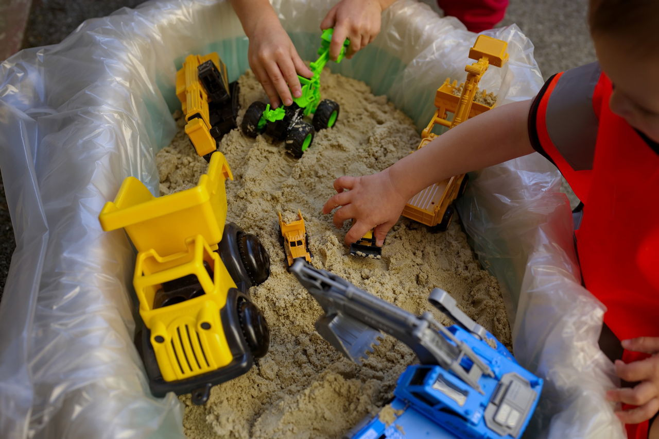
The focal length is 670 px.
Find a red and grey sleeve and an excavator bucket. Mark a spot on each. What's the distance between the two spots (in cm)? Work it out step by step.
Red and grey sleeve: at (568, 122), depth ≈ 64.5 cm
Excavator bucket: at (348, 335), depth ≈ 60.1 cm
Gap across the image ≈ 29.2 cm
Depth gap = 64.5 − 60.1 = 4.4 cm
Total distance = √(gap across the image² + depth gap²) = √(29.2² + 4.4²) = 29.5 cm
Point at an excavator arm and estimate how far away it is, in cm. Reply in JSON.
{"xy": [379, 316], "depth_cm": 53.7}
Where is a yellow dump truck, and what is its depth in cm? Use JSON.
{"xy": [192, 284], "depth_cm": 64.0}
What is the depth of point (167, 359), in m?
0.598
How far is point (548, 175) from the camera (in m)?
0.756
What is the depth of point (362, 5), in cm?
86.2
